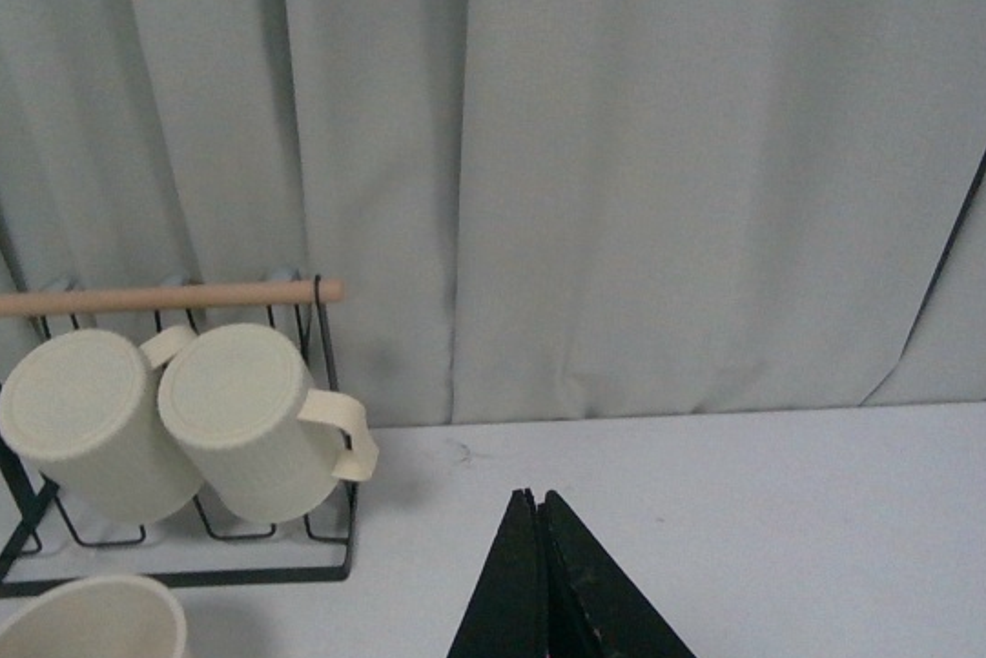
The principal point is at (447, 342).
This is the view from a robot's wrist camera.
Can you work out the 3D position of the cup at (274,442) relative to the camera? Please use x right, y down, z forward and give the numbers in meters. [-0.085, 0.049, 0.358]
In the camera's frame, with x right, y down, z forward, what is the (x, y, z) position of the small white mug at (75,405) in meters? [-0.183, 0.031, 0.356]
